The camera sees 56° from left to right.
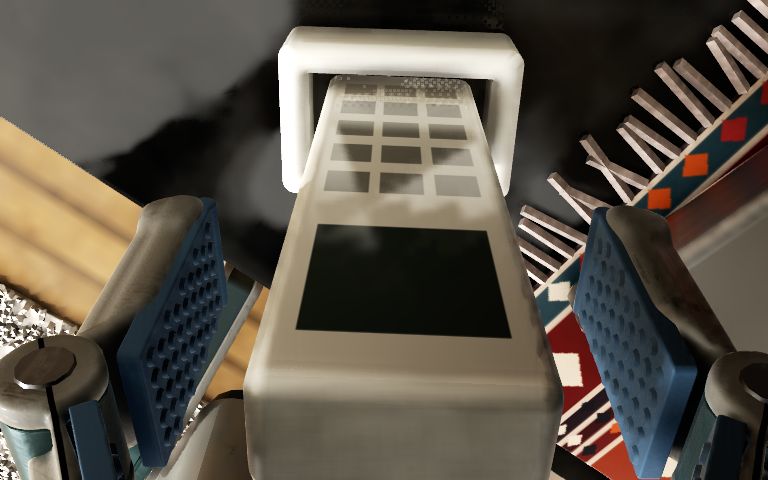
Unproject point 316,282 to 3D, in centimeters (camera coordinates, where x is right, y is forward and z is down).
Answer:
(-1.1, 11.6, 0.7)

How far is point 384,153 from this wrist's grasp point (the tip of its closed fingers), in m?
0.041

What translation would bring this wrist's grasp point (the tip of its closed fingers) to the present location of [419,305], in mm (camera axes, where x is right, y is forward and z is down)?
(2, -25, 2)

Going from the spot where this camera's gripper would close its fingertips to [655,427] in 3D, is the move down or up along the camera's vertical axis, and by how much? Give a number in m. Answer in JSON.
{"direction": "down", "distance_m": 0.020}

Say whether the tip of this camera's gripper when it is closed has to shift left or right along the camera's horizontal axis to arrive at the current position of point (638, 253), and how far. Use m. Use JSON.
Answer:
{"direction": "right", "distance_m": 0.039}

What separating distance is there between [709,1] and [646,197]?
0.065 meters

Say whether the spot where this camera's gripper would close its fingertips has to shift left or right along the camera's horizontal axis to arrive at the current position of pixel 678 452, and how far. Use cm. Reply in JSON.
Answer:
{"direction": "right", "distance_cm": 4.3}

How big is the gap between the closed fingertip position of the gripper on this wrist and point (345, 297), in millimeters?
26

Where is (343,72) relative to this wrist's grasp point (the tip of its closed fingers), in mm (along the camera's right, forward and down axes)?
(-15, 72, -56)

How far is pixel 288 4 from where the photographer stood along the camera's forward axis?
0.225 metres

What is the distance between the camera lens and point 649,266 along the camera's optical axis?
0.391 ft

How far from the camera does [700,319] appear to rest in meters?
0.109

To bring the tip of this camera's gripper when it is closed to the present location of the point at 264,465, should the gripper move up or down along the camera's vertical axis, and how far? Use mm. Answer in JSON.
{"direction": "down", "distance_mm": 24}

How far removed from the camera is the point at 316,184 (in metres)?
0.150

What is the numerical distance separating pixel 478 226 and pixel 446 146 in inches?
1.62

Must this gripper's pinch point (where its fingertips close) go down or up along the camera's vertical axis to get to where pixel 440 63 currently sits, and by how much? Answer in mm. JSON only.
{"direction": "up", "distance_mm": 57}

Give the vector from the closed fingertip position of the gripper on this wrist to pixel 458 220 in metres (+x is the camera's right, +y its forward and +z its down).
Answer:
(0.011, 0.001, -0.011)

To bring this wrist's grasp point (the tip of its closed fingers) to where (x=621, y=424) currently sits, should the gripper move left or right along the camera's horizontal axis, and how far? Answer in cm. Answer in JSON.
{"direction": "right", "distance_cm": 3.6}

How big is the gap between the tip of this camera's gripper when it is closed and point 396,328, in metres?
0.031

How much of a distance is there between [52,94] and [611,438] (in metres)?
0.249
